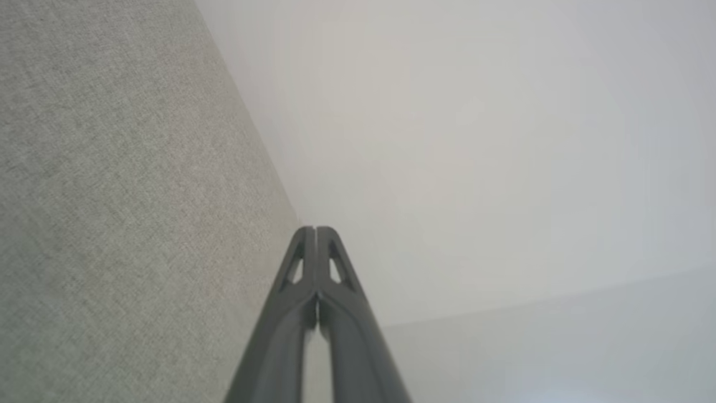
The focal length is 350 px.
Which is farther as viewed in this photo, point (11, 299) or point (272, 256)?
point (272, 256)

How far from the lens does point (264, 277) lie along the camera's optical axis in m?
0.308

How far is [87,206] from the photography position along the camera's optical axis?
15.6 cm

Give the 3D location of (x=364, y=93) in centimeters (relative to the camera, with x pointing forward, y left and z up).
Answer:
(58.6, -1.1, 18.2)

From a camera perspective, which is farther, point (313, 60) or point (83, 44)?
point (313, 60)

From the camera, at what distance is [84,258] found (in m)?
0.150

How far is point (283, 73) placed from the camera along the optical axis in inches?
22.63

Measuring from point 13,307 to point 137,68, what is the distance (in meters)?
0.162

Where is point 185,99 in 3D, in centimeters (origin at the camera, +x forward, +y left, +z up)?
(26.2, 13.6, 8.1)

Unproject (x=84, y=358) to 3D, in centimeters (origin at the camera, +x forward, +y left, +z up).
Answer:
(14.2, 11.7, -6.9)

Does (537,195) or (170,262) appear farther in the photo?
(537,195)

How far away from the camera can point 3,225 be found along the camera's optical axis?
121 mm

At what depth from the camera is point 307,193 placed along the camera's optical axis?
2.286ft

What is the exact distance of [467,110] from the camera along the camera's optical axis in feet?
1.942

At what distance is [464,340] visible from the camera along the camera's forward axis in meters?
0.866

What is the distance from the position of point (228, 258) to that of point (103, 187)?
11.2 cm

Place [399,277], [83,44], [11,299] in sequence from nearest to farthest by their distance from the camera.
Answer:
[11,299] → [83,44] → [399,277]

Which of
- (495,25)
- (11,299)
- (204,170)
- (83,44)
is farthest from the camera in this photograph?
(495,25)

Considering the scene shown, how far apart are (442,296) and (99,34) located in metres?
0.769

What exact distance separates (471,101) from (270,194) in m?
0.378

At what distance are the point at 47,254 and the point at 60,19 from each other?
0.128m

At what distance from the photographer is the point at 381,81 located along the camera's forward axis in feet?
1.885

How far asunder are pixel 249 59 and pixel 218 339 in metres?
0.480
